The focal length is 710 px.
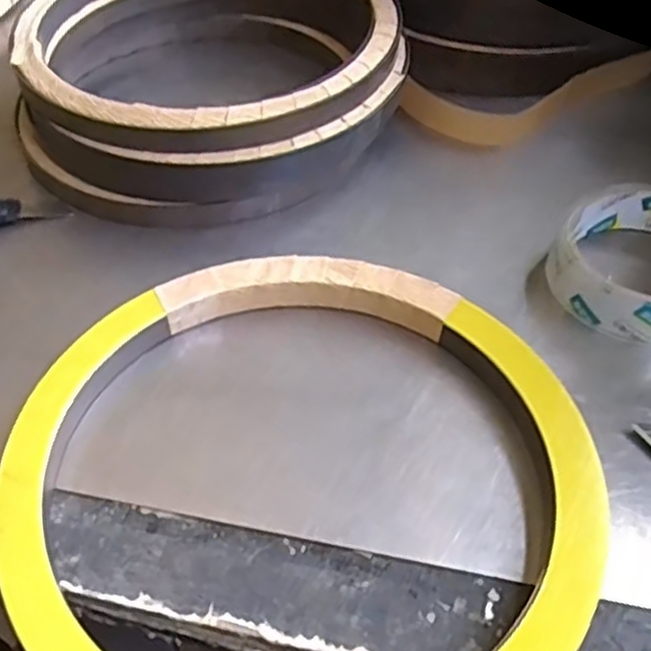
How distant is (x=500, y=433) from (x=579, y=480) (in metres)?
0.042

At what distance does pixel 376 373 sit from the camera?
1.067 ft

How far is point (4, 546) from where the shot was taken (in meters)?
0.241

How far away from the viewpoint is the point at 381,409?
312 millimetres

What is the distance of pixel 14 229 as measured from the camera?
38.8 cm

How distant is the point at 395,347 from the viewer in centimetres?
33.6

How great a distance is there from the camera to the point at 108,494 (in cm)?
27.5

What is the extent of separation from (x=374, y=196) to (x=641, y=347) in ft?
0.533

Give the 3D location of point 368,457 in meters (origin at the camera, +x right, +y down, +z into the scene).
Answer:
(0.018, 0.055, 0.295)

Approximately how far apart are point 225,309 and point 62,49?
0.754 feet

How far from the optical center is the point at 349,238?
395 millimetres

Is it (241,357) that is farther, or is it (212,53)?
(212,53)

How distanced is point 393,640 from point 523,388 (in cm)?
11.6

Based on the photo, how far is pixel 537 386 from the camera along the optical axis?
0.298 m

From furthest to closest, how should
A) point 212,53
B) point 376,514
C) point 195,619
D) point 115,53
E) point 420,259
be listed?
point 212,53 > point 115,53 > point 420,259 > point 376,514 > point 195,619

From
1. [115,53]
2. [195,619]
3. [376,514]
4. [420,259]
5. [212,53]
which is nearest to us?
[195,619]

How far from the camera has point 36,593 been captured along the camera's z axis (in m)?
0.230

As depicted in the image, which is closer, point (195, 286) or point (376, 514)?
point (376, 514)

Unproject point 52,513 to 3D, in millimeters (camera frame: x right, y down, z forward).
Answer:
(-109, 75, 268)

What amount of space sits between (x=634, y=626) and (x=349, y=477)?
113 mm

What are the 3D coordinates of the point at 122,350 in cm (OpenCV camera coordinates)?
(-9.2, 1.1, 31.4)

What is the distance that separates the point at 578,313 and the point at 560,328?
0.011 meters

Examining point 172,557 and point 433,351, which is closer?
point 172,557
